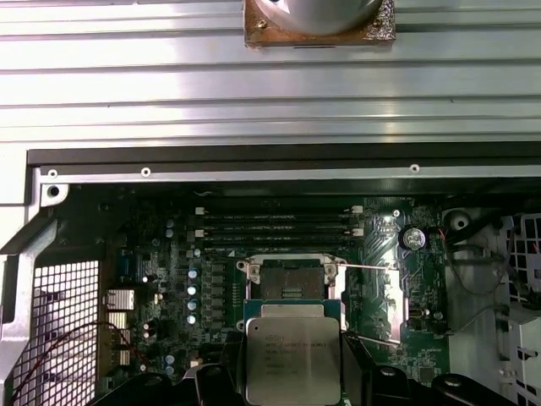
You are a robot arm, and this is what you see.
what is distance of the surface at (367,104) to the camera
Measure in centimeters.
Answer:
34.5 cm from the camera.
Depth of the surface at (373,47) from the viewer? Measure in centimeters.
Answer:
Estimated at 35.0 cm.
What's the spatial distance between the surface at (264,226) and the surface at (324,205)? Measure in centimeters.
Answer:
~6.0 cm
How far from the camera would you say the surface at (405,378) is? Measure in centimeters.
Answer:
It's roughly 10.1 cm from the lens.
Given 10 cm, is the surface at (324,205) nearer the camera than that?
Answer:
No
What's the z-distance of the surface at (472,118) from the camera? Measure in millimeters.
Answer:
Around 340 mm.
